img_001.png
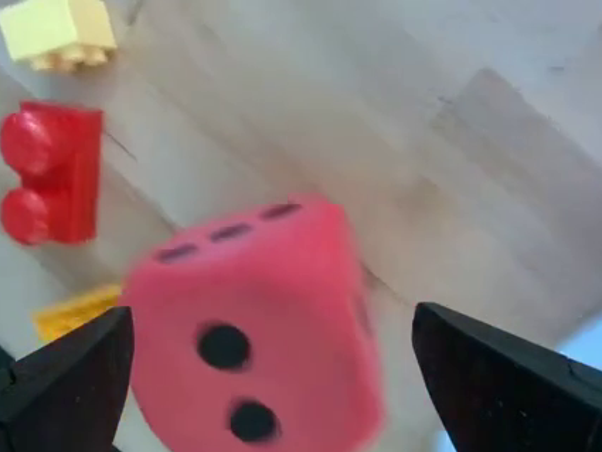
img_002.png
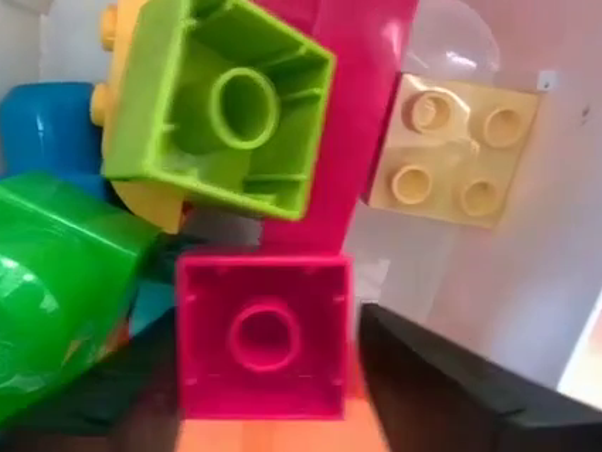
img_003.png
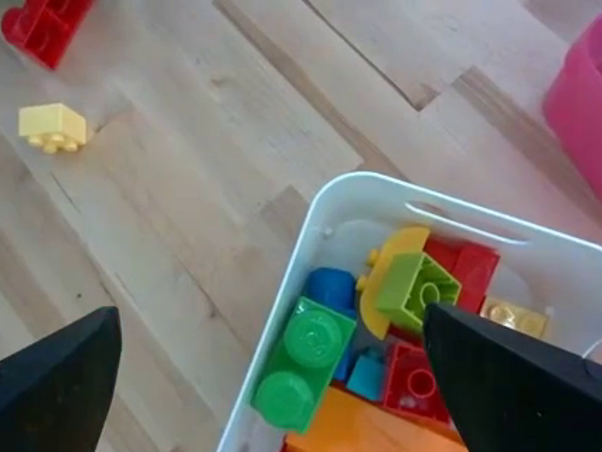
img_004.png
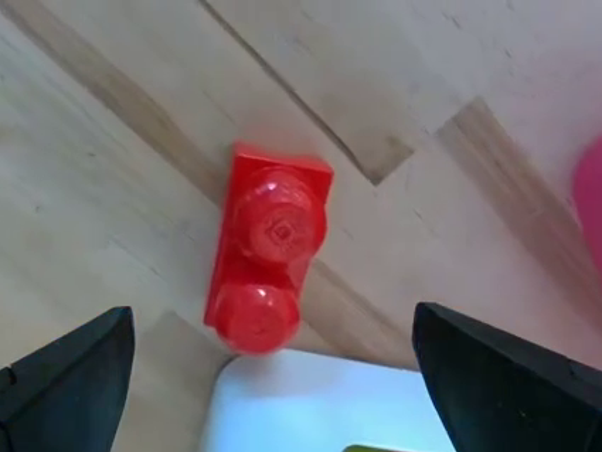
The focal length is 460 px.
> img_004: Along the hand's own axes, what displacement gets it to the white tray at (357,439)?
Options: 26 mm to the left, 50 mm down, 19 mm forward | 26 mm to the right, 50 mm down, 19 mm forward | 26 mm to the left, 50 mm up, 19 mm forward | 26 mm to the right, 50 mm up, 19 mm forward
26 mm to the right, 50 mm down, 19 mm forward
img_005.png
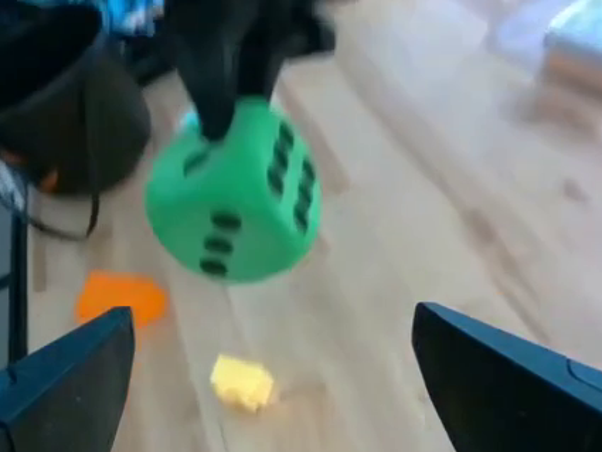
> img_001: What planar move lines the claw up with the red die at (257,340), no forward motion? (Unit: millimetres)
6 mm to the left, 16 mm down
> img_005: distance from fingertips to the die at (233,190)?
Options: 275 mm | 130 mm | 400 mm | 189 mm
130 mm
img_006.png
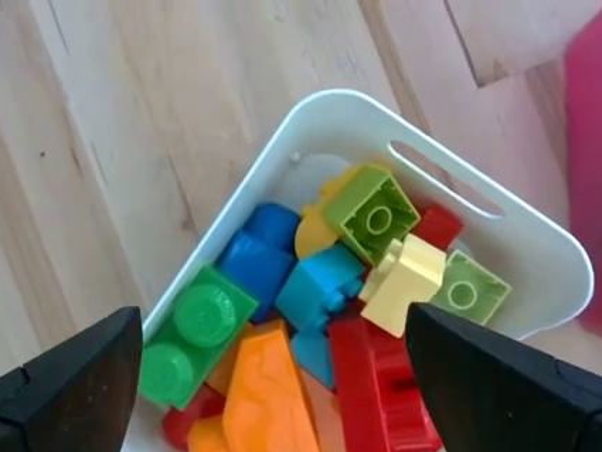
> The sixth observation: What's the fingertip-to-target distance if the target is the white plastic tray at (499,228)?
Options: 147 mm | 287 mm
147 mm
